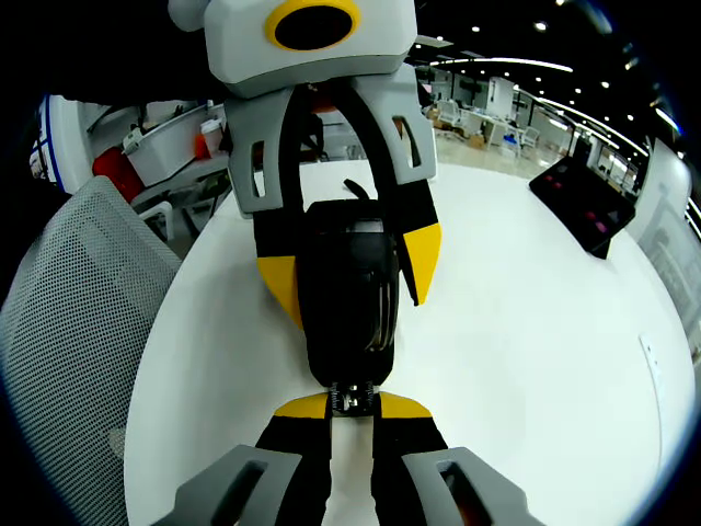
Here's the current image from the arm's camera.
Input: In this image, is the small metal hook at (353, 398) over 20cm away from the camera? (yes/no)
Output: No.
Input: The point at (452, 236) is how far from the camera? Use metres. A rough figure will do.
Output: 0.23m.
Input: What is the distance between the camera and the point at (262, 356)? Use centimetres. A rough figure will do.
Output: 15cm.
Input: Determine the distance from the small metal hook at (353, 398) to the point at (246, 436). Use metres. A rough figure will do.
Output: 0.07m.
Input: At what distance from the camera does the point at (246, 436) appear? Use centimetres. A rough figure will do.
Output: 11cm.
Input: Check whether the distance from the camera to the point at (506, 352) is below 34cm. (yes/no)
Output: Yes.
